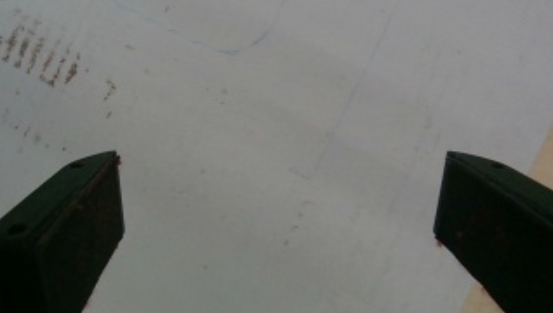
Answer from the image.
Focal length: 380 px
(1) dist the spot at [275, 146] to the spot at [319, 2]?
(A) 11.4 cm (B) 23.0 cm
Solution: A
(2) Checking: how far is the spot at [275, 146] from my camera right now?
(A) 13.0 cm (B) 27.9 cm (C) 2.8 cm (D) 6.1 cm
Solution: B
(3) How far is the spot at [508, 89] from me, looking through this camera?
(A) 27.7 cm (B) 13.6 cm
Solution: A
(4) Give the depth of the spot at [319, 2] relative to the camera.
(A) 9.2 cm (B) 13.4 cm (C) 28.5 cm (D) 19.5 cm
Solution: C
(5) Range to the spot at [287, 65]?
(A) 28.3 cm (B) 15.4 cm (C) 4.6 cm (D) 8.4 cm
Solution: A
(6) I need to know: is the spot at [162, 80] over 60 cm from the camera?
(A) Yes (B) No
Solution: B
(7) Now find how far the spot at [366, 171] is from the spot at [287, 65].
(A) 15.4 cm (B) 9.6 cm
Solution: B
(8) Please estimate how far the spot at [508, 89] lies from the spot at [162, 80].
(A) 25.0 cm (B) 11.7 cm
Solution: A
